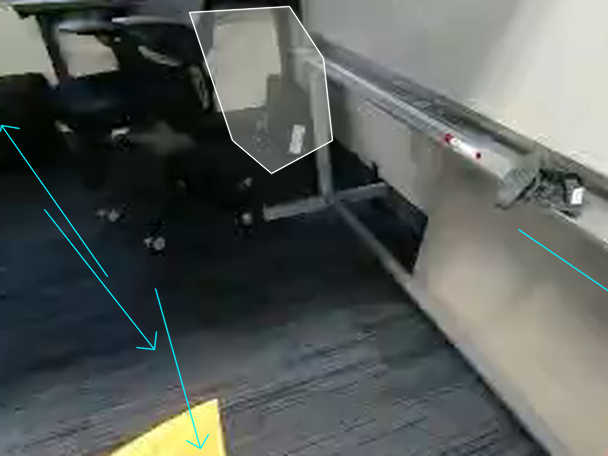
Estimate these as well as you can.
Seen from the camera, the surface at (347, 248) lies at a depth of 2.0 m.
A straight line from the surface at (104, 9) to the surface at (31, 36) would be 0.4 m long.
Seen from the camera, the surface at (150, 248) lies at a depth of 2.2 m.
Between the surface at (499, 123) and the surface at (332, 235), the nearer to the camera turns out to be the surface at (499, 123).
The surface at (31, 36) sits 3.0 m from the camera.
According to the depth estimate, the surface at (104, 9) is 2.9 m from the camera.
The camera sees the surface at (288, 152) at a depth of 2.9 m.
